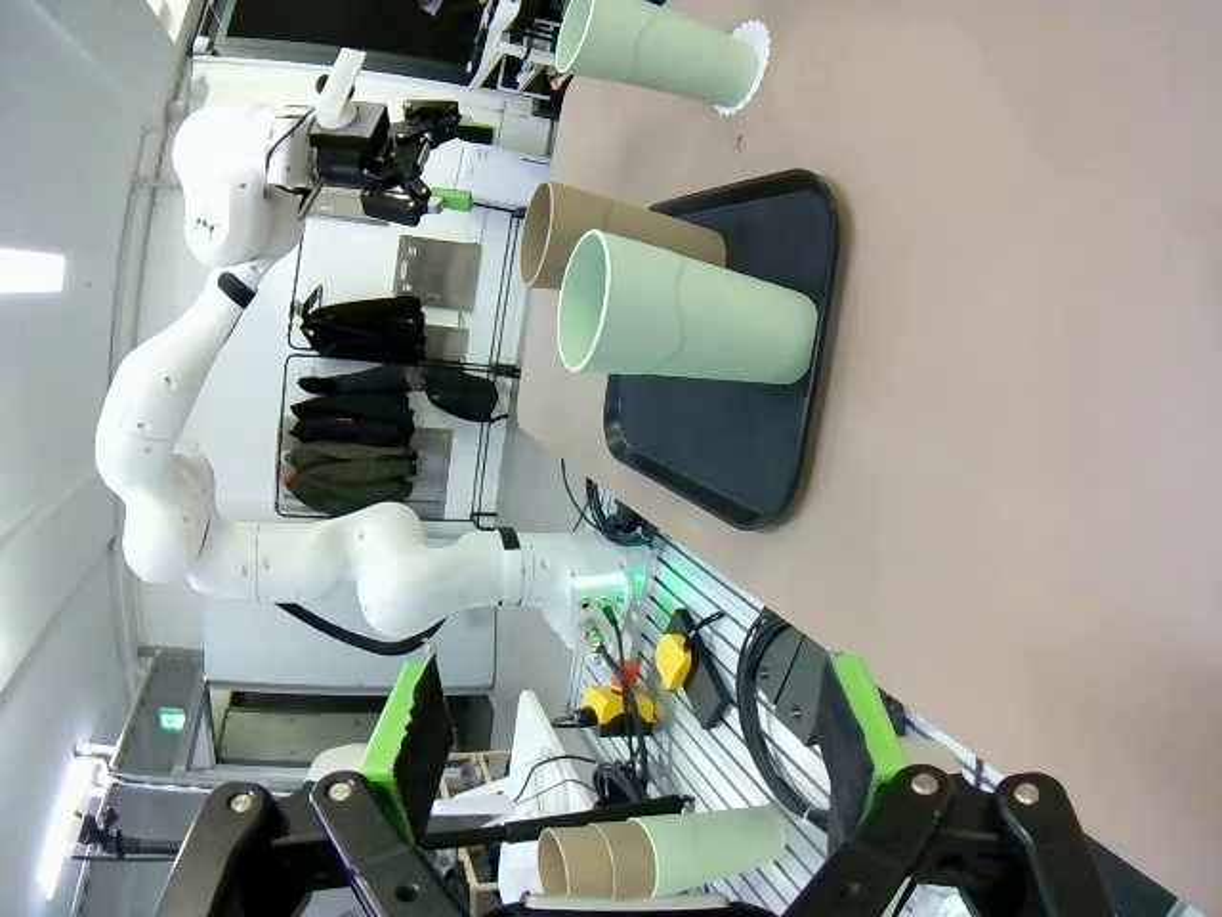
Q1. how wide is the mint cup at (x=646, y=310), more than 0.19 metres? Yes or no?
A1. no

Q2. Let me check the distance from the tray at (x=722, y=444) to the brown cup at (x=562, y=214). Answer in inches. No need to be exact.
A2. 9

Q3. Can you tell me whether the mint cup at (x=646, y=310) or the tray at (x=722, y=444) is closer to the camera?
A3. mint cup

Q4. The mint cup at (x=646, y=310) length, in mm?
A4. 171

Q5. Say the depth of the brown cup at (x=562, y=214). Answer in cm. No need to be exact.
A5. 49

